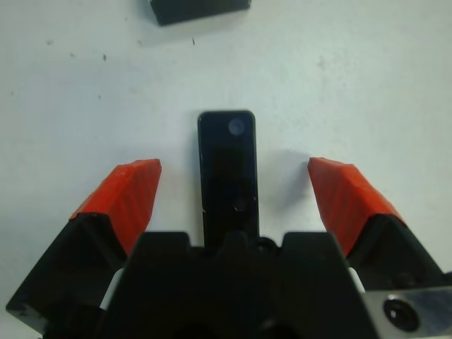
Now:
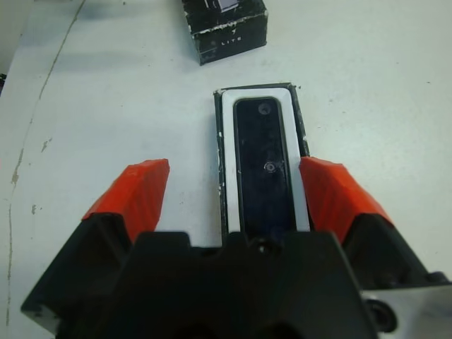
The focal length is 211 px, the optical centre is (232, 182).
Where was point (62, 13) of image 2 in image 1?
out of view
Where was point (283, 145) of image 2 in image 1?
moved
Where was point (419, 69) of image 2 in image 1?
out of view
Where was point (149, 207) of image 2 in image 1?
on the gripper
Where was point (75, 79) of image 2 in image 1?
out of view
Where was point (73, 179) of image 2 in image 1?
out of view
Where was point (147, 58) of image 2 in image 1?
out of view
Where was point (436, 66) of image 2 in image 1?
out of view
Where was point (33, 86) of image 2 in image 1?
out of view
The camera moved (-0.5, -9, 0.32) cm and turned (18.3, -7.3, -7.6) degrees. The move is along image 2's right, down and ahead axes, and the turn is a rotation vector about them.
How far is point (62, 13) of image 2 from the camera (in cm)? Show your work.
Same point in image 1: out of view, so can't triangulate
Depth by eye ≈ 20.2 cm
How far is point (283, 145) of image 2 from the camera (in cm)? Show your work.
Same point in image 1: it moved, so can't triangulate
Depth by eye ≈ 12.0 cm
